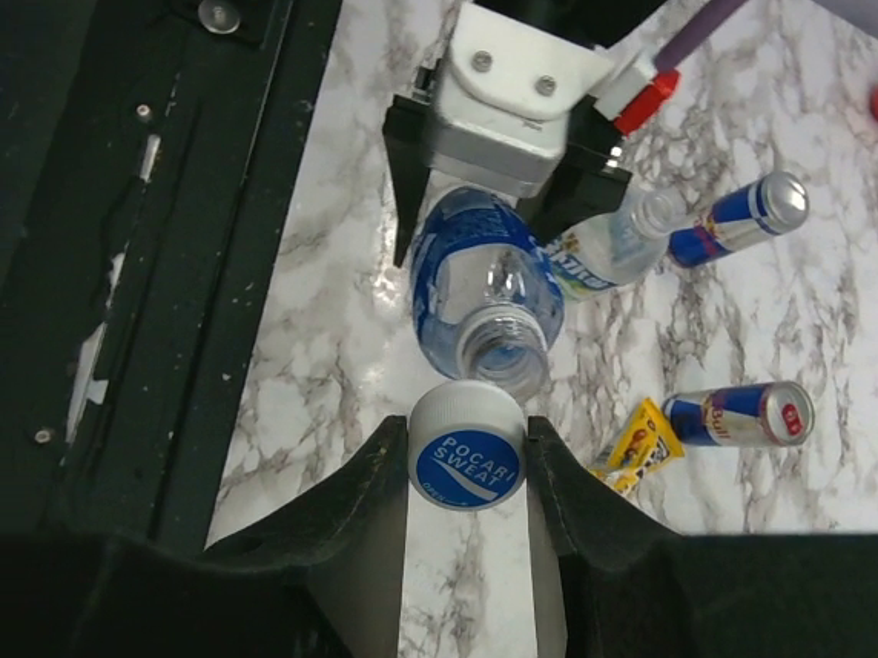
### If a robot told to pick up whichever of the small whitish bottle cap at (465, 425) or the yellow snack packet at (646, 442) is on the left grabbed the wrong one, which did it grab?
the yellow snack packet

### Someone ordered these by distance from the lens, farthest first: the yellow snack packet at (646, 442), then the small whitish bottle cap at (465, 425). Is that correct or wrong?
correct

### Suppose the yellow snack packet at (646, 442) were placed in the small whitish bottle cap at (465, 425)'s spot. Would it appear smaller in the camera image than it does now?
no

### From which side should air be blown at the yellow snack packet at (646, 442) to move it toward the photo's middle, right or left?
right

